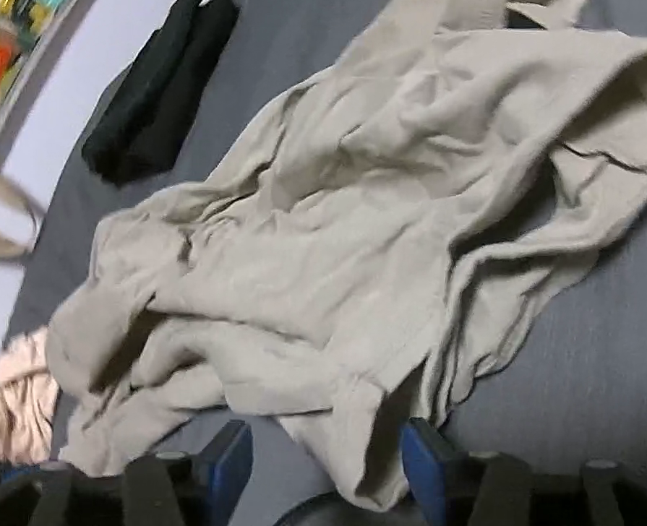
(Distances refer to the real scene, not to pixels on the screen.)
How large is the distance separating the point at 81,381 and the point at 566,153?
0.339 meters

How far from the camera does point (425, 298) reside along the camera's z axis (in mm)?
188

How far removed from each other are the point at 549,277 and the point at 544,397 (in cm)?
4.0

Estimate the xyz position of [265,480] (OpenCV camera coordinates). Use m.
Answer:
(-0.026, 0.097, 0.225)

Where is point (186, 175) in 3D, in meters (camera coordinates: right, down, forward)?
(-0.115, -0.075, 0.442)

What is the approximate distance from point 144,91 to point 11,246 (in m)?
0.422

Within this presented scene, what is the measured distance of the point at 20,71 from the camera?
0.767 m

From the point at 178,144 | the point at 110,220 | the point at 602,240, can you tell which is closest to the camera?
the point at 602,240

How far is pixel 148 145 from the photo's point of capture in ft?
1.540

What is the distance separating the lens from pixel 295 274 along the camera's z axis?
237 millimetres

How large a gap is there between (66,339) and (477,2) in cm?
32.3

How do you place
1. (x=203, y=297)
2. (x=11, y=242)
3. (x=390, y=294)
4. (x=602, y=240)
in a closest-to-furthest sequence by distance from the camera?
(x=602, y=240) < (x=390, y=294) < (x=203, y=297) < (x=11, y=242)

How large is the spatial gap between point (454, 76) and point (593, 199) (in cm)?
8.4

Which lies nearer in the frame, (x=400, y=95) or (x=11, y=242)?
(x=400, y=95)

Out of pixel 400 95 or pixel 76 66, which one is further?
pixel 76 66

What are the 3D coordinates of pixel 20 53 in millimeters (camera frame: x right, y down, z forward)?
(-618, -443, 920)

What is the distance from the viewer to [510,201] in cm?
16.7

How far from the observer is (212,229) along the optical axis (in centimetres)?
30.1

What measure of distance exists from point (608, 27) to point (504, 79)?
7.1cm

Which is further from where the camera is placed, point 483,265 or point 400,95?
point 400,95

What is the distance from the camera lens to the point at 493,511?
0.226 feet

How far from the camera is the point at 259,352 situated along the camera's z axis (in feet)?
0.750

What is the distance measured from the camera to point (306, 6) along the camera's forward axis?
40.0 cm
